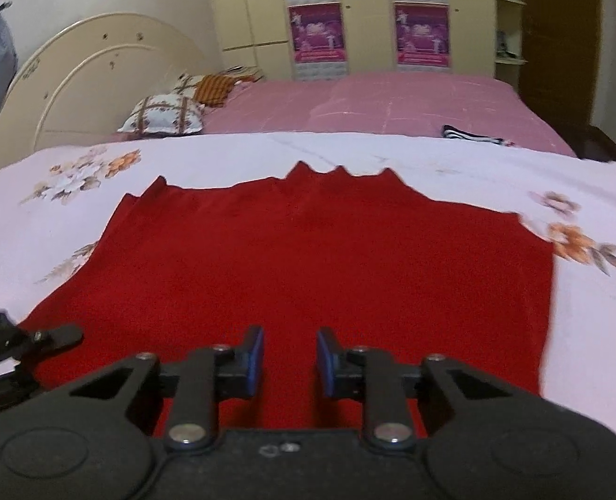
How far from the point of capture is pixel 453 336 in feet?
0.647

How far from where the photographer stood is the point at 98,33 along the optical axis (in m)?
1.222

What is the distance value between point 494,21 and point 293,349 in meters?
2.652

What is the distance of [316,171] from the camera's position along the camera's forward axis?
1.224ft

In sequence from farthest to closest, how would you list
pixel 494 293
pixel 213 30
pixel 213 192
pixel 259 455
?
1. pixel 213 30
2. pixel 213 192
3. pixel 494 293
4. pixel 259 455

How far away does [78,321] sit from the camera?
0.228m

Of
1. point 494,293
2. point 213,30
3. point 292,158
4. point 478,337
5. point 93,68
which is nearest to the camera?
point 478,337

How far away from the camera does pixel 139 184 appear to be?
1.400 ft

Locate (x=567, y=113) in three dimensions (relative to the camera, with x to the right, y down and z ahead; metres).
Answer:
(2.381, -1.243, 2.330)

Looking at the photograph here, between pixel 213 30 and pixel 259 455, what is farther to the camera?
pixel 213 30

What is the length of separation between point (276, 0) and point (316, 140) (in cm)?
232.4

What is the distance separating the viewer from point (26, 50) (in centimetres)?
91.3

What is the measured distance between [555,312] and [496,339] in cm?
6.9

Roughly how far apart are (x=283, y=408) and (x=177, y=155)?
0.427 meters

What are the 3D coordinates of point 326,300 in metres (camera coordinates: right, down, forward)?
(0.013, 0.034, 0.233)

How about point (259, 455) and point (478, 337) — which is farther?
point (478, 337)

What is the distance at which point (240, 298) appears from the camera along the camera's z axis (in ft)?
0.787

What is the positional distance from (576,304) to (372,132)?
936 mm

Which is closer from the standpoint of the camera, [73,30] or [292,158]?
[292,158]

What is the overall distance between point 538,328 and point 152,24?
220.4cm

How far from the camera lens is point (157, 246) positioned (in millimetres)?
298

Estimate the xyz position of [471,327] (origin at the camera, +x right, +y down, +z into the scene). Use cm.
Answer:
(10.4, 4.9, 20.0)

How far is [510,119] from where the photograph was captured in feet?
3.577
